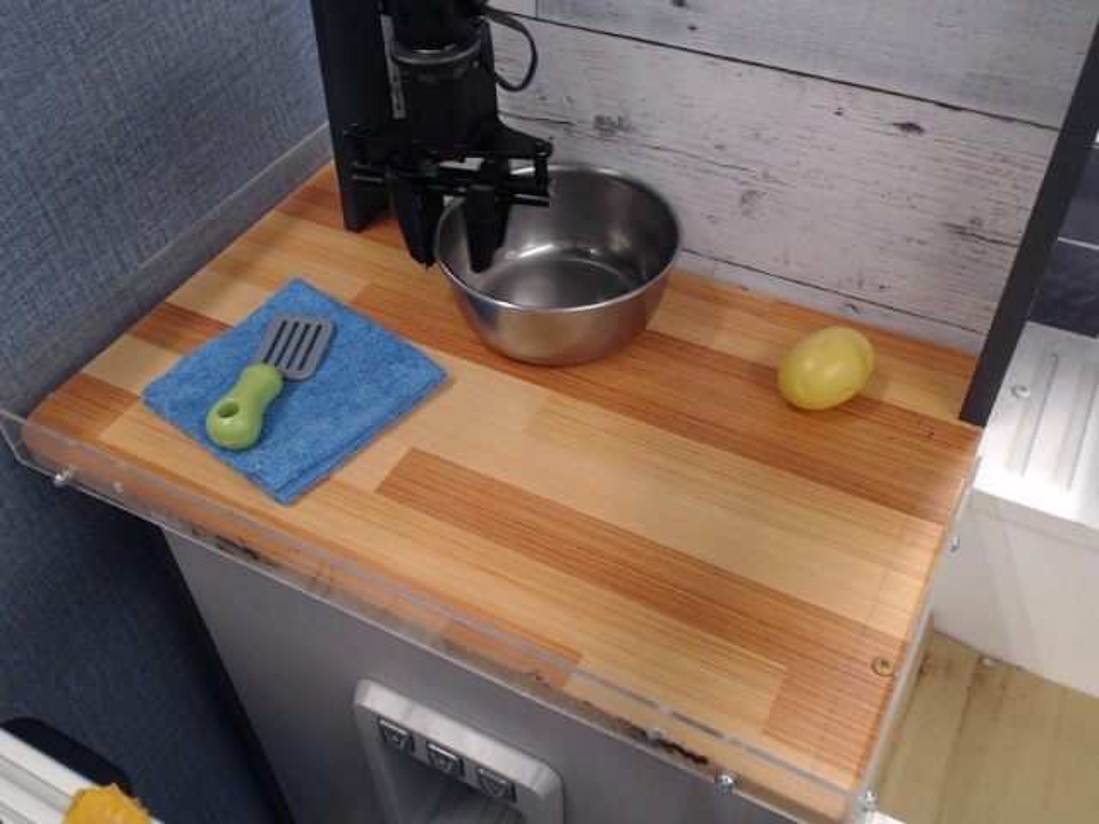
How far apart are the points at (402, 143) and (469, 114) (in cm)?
3.6
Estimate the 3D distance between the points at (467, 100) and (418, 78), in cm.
2.4
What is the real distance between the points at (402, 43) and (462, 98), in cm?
3.4
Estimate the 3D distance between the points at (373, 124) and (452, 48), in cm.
7.2
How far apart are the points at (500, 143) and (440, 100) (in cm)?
3.4
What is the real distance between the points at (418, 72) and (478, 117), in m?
0.037
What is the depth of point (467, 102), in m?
0.464
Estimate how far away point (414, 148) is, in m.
0.479
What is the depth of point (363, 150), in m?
0.500
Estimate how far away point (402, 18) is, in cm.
43.7
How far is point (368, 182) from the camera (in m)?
0.509
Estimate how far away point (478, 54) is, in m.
0.467
